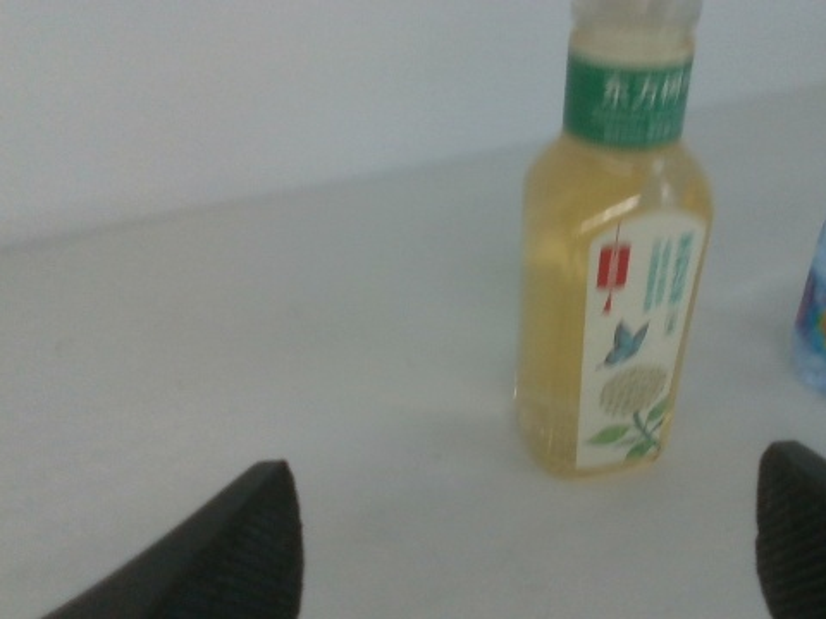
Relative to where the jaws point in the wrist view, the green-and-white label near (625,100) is 4.7 cm up.
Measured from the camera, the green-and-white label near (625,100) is 23.4 cm away.
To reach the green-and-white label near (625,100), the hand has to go right.
